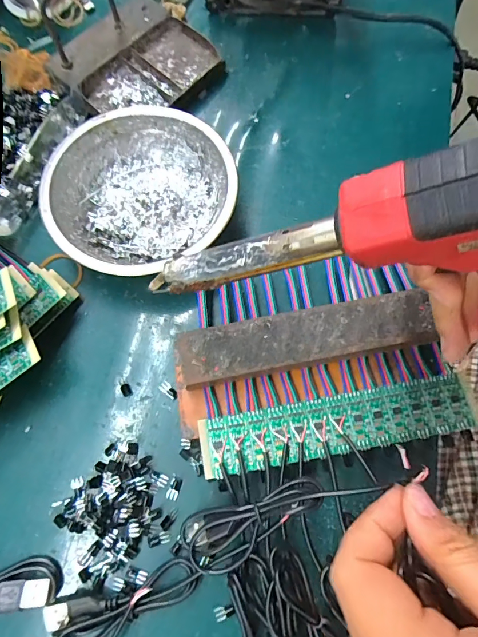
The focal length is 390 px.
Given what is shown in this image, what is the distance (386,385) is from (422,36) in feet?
1.026

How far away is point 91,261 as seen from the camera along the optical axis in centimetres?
24.3

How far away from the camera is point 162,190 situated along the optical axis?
0.269 m

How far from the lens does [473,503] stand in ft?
0.912

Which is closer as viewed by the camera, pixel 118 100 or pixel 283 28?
pixel 118 100

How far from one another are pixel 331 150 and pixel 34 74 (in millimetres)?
260

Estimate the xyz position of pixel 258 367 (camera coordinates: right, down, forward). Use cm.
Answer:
(1.1, 2.8, 22.1)

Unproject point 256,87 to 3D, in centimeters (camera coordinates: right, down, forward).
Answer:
(1.5, -19.8, 33.1)

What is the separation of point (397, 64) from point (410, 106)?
0.155 feet

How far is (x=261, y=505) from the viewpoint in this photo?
0.202 metres

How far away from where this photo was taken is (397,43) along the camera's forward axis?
340mm

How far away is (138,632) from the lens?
212 millimetres

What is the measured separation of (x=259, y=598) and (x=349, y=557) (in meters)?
0.089

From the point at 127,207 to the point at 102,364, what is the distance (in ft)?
0.356

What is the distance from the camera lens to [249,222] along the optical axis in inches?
11.57

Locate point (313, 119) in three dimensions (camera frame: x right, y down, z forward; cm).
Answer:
(6.2, -16.5, 31.9)

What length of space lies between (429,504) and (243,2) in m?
0.425

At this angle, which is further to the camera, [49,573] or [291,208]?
[291,208]

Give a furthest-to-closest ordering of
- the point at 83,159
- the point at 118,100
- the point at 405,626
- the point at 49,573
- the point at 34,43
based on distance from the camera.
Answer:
the point at 34,43, the point at 118,100, the point at 83,159, the point at 49,573, the point at 405,626

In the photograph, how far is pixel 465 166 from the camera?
0.110 meters

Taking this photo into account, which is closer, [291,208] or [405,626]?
[405,626]

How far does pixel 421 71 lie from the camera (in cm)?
33.5

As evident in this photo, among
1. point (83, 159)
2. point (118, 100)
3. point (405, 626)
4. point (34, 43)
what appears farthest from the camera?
point (34, 43)
